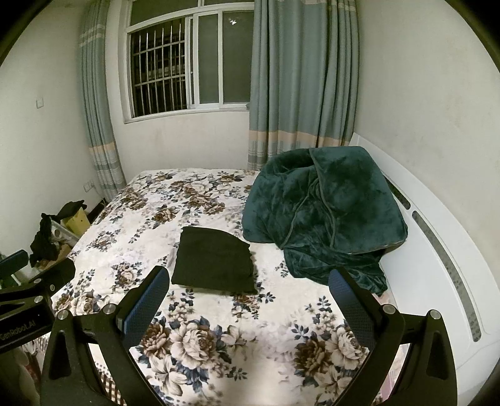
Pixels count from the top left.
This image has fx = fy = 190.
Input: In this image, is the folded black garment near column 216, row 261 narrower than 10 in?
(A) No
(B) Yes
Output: (A) No
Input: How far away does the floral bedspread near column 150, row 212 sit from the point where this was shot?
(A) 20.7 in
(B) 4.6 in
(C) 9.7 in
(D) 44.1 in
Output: (D) 44.1 in
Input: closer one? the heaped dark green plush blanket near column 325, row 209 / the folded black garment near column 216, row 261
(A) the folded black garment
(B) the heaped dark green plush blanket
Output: (A) the folded black garment
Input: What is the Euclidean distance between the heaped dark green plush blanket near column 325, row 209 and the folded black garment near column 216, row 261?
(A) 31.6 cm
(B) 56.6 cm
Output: (B) 56.6 cm
